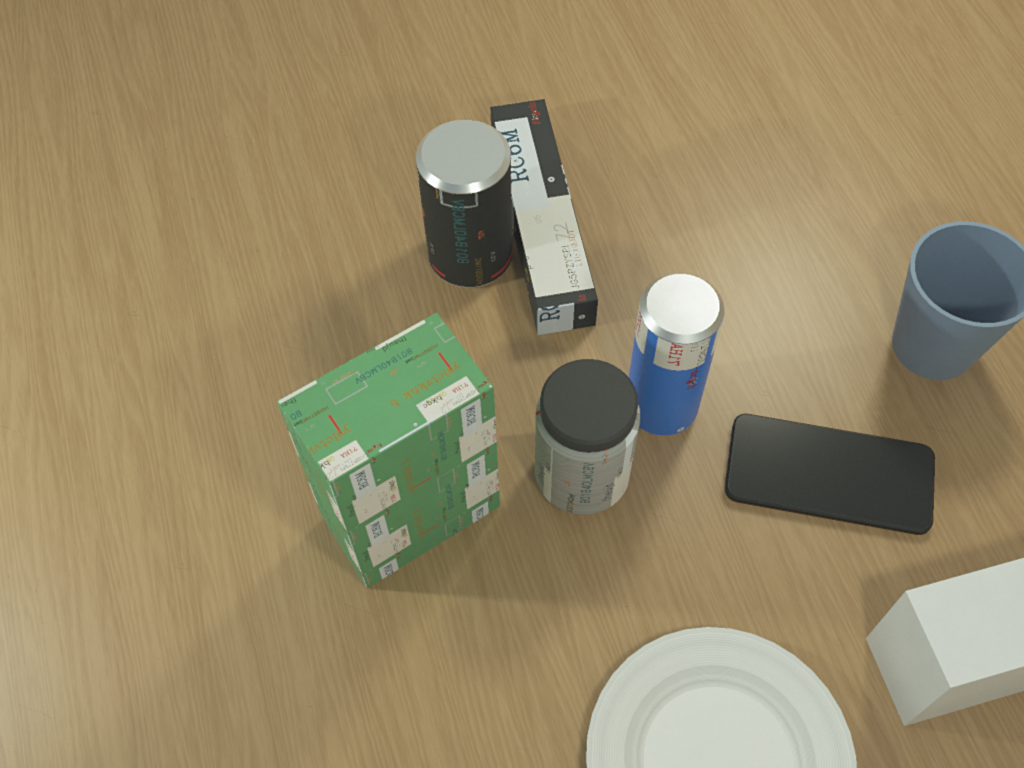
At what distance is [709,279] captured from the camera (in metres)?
0.894

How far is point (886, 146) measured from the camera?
0.957 m

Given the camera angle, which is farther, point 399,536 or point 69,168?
point 69,168

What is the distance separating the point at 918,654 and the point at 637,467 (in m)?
0.226

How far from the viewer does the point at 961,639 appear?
66.0cm

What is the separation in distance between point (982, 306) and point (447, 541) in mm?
422

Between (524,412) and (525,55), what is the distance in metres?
0.353

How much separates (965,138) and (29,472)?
2.551ft

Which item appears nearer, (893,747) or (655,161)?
(893,747)

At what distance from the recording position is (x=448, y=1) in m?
1.046

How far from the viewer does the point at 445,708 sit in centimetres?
73.5

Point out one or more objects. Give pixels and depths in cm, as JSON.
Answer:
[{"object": "box", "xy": [545, 222], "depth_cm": 87.8}]

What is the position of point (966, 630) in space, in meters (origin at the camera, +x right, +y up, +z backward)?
(0.260, -0.141, -0.662)

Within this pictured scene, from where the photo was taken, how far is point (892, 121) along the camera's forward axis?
0.970 m

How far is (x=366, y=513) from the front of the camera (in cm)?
68.4

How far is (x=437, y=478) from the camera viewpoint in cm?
70.5

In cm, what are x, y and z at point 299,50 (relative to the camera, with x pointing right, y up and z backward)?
(-18.7, 29.3, -101.9)

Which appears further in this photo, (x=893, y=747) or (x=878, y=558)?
(x=878, y=558)
